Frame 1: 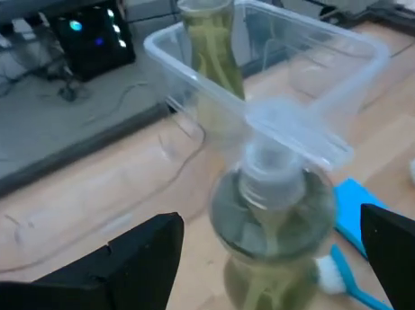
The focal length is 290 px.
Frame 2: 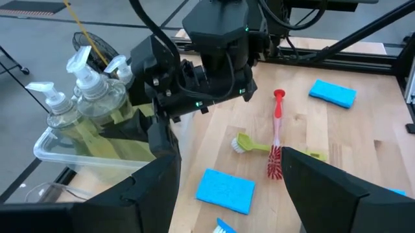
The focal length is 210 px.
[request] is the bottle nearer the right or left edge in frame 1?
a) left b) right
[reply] b)
